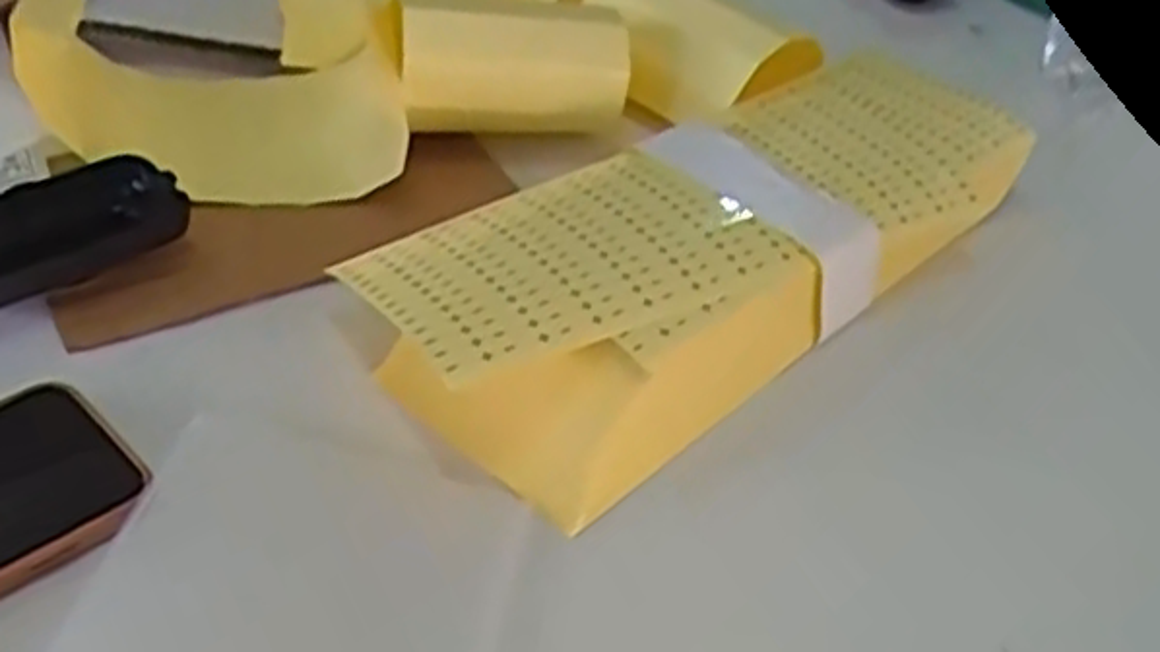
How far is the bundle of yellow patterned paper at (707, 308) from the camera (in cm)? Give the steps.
Edge pixels: (390, 394), (1033, 136)
Actual size: about 32.6 cm
Apparent size = sqrt((1033 - 390)^2 + (394 - 136)^2) = 693 px
Focal length: about 1210 px
Distance from the camera = focal length * actual size / apparent size = 1210 * 32.6 / 693 = 56.9 cm
